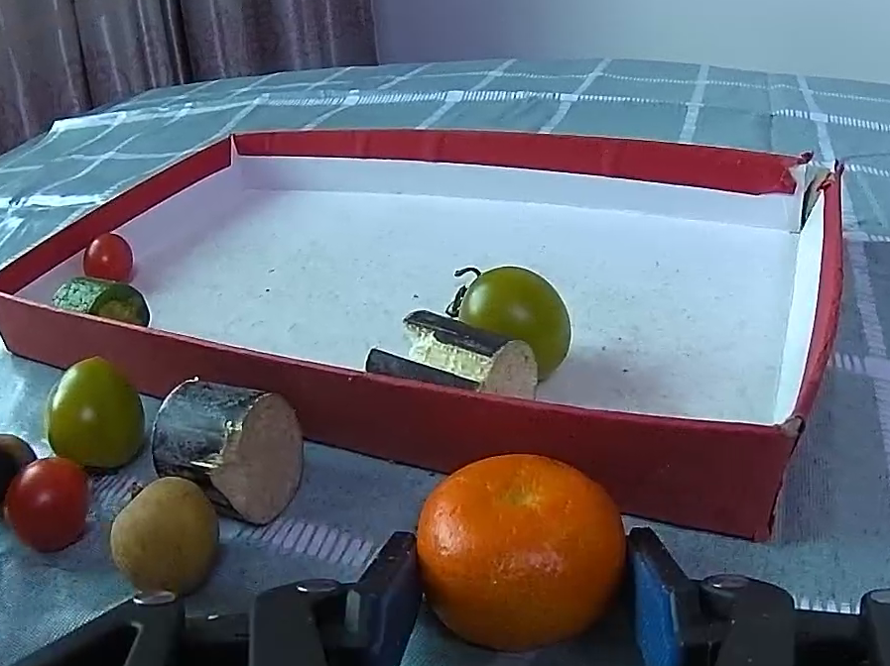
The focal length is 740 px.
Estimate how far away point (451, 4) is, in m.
1.260
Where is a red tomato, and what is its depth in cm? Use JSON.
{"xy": [46, 499], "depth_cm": 17.2}
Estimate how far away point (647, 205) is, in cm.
32.7
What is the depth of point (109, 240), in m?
0.303
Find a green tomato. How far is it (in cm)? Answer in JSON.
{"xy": [509, 301], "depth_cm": 21.7}
